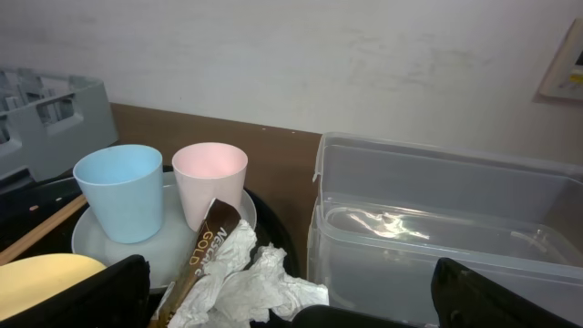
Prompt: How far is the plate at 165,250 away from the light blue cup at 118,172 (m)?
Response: roughly 0.096 meters

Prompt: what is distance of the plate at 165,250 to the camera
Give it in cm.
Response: roughly 30.7 centimeters

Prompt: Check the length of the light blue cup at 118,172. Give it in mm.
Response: roughly 99 millimeters

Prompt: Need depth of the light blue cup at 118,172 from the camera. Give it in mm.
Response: roughly 313 millimeters

